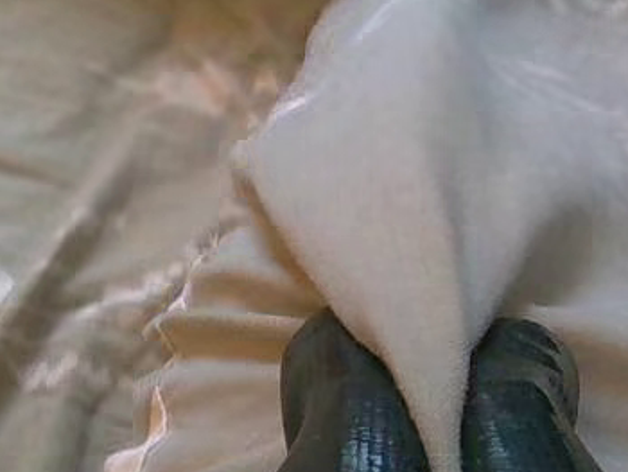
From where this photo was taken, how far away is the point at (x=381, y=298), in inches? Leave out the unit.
3.2
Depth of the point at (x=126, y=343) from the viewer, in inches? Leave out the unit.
14.1
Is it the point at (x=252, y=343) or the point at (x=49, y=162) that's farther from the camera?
point at (x=49, y=162)
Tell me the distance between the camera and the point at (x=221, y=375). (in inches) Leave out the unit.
5.2
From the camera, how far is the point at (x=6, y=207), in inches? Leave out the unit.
15.6
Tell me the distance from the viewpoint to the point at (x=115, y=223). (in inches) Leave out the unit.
15.9
